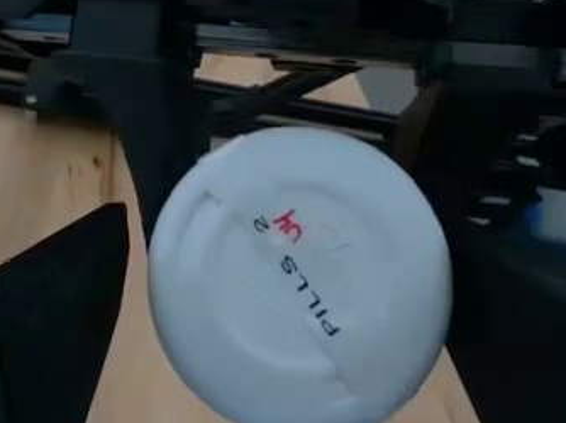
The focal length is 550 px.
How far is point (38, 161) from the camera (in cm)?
49.4
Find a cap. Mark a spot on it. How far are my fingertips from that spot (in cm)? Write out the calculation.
Where the fingertips would meet: at (281, 234), depth ~ 11.0 cm
Cap: at (300, 291), depth ~ 8.8 cm
Forward = object depth - fingertip depth = 8.8 - 11.0 = -2.2 cm
Right of the fingertips ~ 0.1 cm
Down from the fingertips ~ 0.6 cm
Total distance = sqrt(forward**2 + right**2 + down**2) = sqrt((-2.2)**2 + 0.1**2 + 0.6**2) = 2.3 cm
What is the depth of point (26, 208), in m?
0.45
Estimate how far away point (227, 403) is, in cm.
8.4
